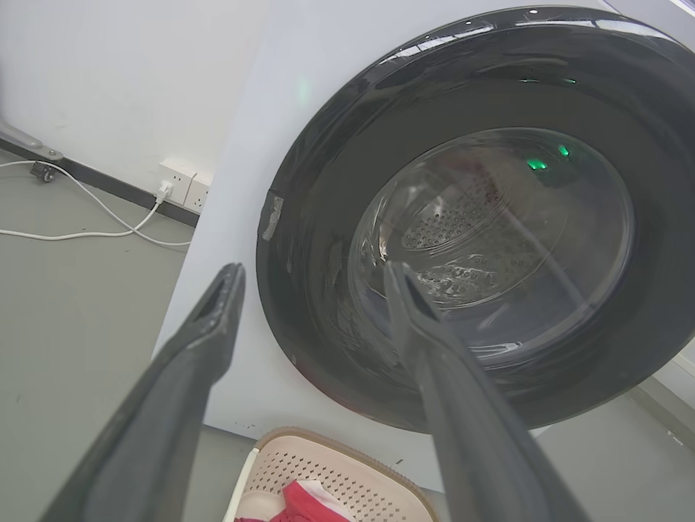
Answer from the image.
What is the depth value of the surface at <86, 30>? 72.4 centimeters
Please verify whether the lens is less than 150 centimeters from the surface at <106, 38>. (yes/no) yes
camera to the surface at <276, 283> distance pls 38.1 centimeters
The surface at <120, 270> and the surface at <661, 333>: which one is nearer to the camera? the surface at <661, 333>
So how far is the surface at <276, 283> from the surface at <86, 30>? 82.1 centimeters
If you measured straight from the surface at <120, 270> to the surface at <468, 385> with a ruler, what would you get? 92.6 centimeters
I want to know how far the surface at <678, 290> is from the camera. 38.6 centimeters
